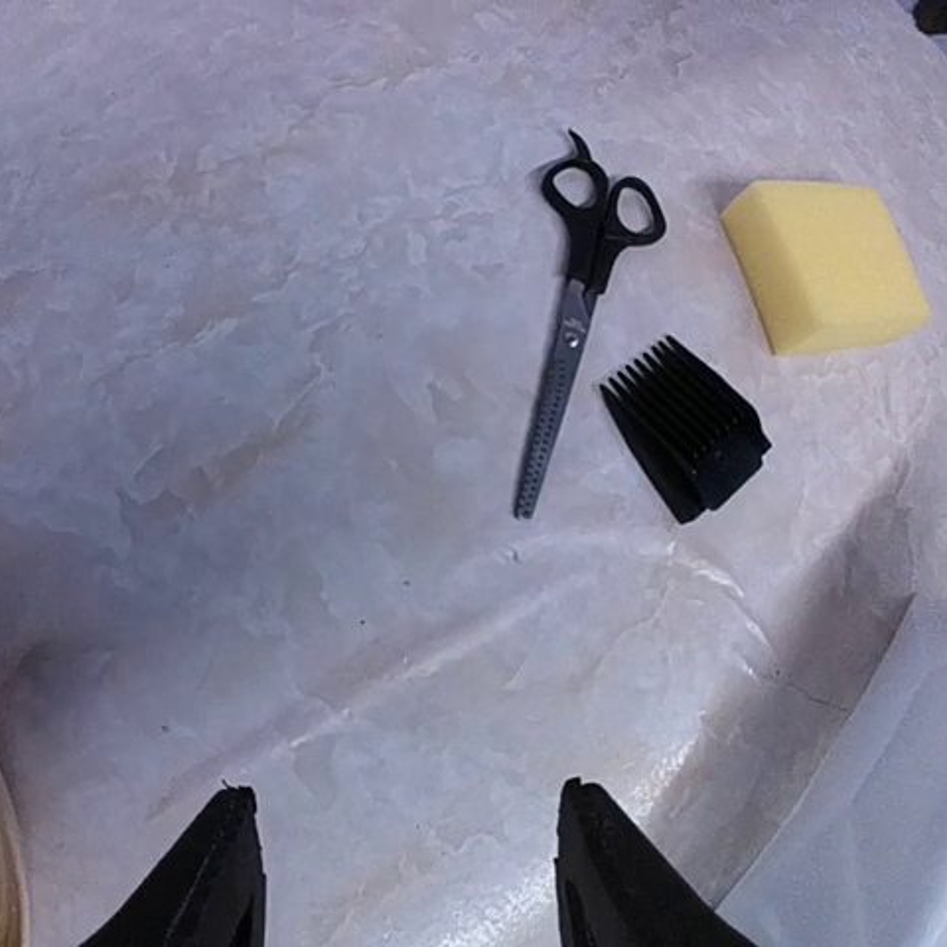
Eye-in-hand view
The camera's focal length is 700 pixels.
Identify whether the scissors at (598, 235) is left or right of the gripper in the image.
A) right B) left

A

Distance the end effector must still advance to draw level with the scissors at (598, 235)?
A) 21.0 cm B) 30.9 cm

A

